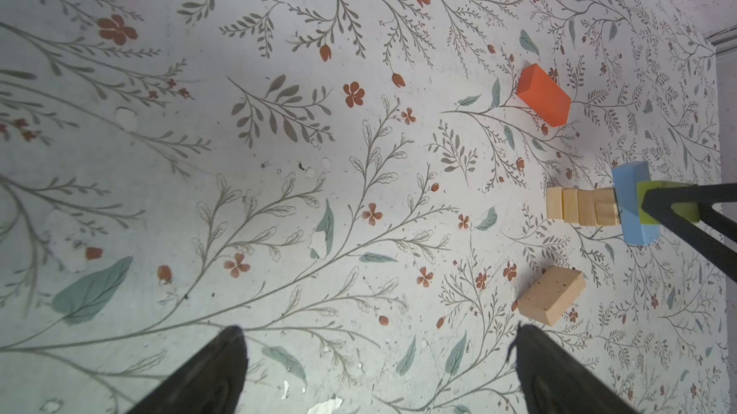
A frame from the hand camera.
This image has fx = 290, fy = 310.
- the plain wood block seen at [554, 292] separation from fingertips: 21.9cm
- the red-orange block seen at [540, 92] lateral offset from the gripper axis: right 15.2cm
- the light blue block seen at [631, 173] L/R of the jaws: right
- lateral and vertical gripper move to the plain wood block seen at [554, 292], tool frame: right 14.9cm, down 10.8cm
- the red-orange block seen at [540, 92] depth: 27.6cm
